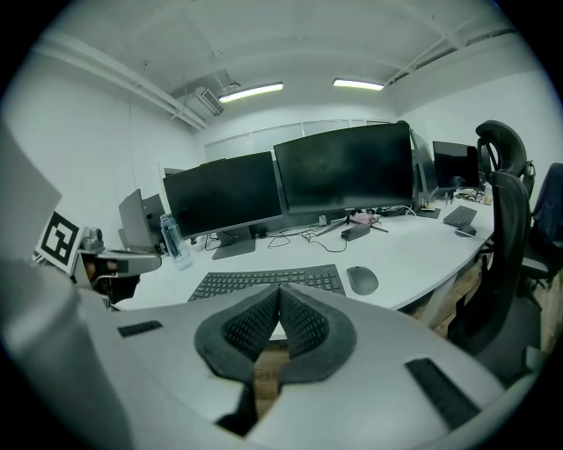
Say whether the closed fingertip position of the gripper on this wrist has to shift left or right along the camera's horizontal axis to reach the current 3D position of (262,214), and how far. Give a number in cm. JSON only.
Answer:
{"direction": "left", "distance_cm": 8.2}

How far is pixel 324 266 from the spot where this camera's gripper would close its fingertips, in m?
0.290

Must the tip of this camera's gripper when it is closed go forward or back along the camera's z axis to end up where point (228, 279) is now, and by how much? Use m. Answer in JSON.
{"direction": "forward", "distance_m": 0.265}

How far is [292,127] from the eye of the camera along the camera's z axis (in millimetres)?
2601

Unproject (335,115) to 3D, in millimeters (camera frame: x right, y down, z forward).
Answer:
(1258, -2440, 2475)

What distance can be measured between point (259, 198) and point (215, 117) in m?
3.373

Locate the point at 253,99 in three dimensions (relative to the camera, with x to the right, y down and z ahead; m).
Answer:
(-0.633, -2.798, 2.403)

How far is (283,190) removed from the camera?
2.155 feet

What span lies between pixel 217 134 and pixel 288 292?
362.2 cm

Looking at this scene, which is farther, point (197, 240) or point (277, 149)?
point (197, 240)

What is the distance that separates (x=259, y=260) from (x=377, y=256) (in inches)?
16.84

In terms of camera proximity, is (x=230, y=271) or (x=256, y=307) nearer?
(x=256, y=307)

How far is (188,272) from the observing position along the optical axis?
0.484 metres

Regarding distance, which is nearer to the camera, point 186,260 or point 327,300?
point 327,300

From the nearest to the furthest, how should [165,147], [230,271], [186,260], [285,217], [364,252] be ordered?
[364,252], [230,271], [186,260], [285,217], [165,147]

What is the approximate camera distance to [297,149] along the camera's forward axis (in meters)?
0.552

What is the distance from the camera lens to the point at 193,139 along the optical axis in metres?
2.597

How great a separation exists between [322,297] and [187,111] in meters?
3.276

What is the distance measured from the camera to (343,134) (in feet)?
1.521

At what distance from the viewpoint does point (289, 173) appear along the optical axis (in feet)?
2.005

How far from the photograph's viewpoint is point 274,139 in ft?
8.797

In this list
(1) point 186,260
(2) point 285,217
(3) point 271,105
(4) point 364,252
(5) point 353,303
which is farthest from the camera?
(3) point 271,105

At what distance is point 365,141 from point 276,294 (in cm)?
62.6

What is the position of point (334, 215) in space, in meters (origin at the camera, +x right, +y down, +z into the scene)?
(0.311, -0.029, 0.741)

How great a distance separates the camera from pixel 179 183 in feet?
1.696

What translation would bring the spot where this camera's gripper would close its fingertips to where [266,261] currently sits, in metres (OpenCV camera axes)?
(-0.051, 0.102, 0.385)

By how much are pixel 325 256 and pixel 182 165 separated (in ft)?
10.121
